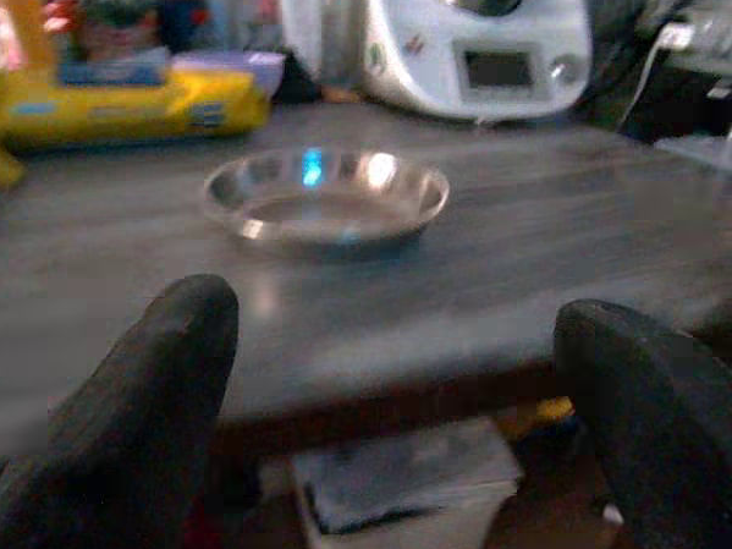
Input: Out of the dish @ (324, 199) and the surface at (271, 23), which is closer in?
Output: the dish @ (324, 199)
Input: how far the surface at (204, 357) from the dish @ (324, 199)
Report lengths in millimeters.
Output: about 262 millimeters
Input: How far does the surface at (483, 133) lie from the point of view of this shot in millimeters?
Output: about 541 millimeters
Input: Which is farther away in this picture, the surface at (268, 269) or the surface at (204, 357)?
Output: the surface at (268, 269)
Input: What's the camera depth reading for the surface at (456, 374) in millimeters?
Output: about 224 millimeters
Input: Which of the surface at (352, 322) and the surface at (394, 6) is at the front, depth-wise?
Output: the surface at (352, 322)
